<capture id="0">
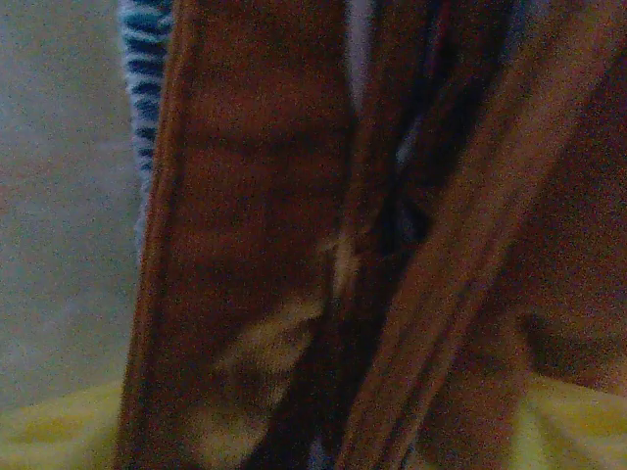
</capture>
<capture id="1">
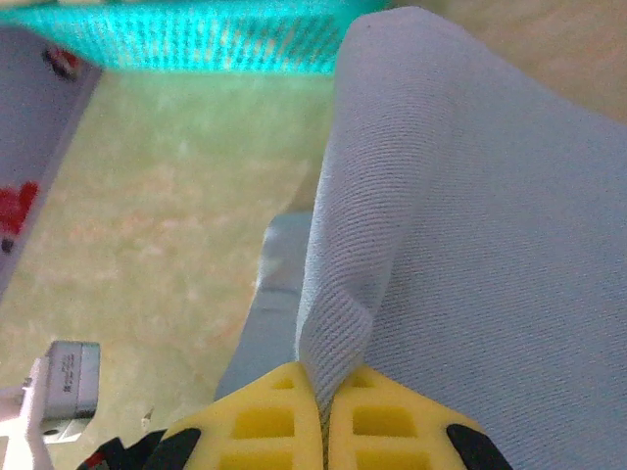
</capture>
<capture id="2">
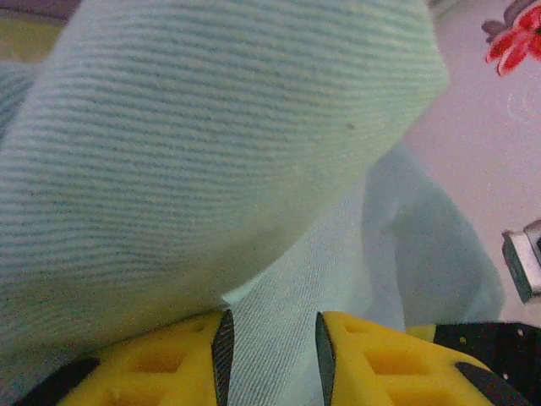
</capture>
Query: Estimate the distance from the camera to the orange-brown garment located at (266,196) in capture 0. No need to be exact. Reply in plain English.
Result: 3 inches or so.
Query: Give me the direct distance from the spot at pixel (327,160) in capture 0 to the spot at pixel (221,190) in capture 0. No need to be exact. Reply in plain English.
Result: Best guess: 1 inch.
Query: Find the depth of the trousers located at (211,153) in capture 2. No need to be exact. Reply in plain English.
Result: About 2 inches.
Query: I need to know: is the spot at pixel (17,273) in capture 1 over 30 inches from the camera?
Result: No.
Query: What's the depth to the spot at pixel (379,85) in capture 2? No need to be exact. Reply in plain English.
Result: Maybe 2 inches.
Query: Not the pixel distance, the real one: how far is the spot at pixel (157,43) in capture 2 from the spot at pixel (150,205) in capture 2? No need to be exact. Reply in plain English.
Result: Approximately 1 inch.
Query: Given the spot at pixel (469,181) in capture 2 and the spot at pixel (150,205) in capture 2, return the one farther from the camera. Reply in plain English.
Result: The spot at pixel (469,181) in capture 2, I'd say.
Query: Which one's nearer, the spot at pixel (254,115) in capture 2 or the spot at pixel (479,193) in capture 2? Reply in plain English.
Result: Looks like the spot at pixel (254,115) in capture 2.
